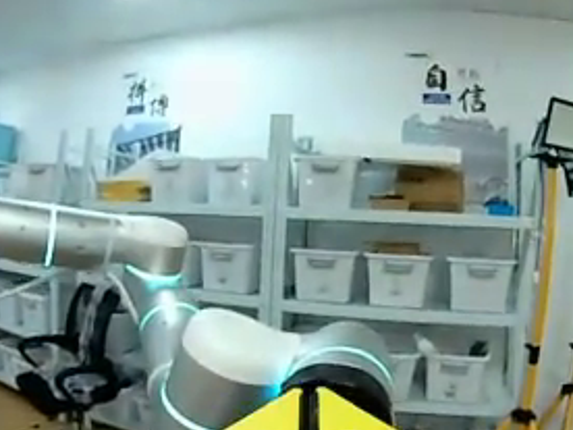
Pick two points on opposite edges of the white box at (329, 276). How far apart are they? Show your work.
Real span ~ 24.6 cm
Opposite edges: (295, 276), (351, 276)
Span in the image = 351 - 295 = 56 px
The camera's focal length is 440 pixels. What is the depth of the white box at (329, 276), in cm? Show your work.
Distance from the camera = focal length * real span / span in the image = 440 * 24.6 / 56 = 193.3 cm
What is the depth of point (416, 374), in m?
1.898
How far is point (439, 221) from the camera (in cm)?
178.6
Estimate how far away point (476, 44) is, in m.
2.252
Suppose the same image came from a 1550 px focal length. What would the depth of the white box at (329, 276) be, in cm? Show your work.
Distance from the camera = focal length * real span / span in the image = 1550 * 24.6 / 56 = 680.9 cm
